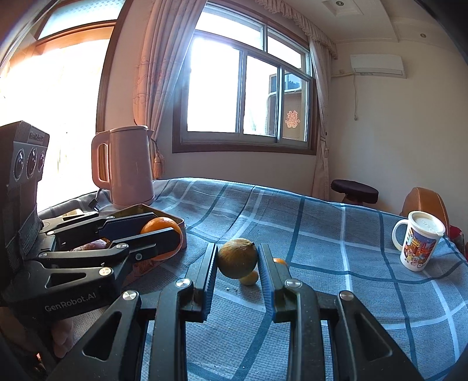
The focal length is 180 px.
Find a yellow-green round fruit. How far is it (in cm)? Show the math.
Position in the image: (237, 258)
Opposite edges: (232, 239), (241, 278)
Apparent span = √((241 - 232)² + (278 - 239)²) = 40 px
Actual span ≈ 2.6 cm
Depth = focal length · actual span / apparent span = 180 · 2.6 / 40 = 11.7 cm
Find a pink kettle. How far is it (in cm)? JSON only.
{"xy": [124, 167], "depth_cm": 41.4}
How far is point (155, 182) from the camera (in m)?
0.608
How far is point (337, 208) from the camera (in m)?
0.370
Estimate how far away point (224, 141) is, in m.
1.438
